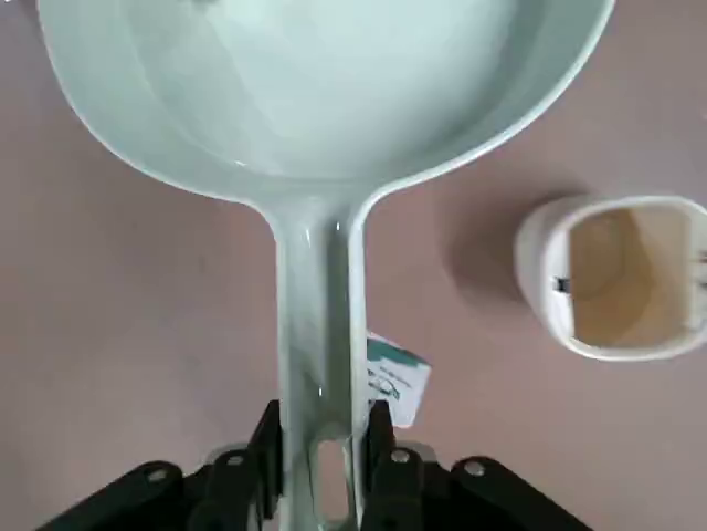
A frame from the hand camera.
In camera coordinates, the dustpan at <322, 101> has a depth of 196 mm.
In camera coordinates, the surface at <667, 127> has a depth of 413 mm.
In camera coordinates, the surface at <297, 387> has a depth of 139 mm.
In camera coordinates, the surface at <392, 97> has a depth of 193 mm.
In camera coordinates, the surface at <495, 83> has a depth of 181 mm.
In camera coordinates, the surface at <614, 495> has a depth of 492 mm.
